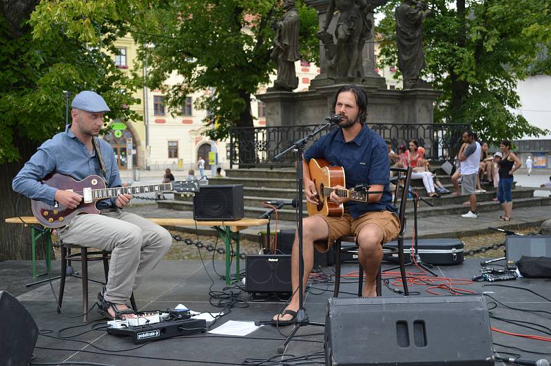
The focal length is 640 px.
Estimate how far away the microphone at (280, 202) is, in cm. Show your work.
Opposite edges: (263, 203), (296, 203)
Physical span across the line of sight ≈ 36.7 cm
Span in the image = 296 − 263 = 33 px
Depth = focal length × physical span / span in the image = 640 × 36.7 / 33 = 711.8 cm
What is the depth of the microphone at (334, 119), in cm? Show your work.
Opposite edges: (327, 122), (341, 117)
Physical span across the line of sight ≈ 12.3 cm
Span in the image = √((341 − 327)² + (122 − 117)²) = 15 px
Depth = focal length × physical span / span in the image = 640 × 12.3 / 15 = 524.8 cm
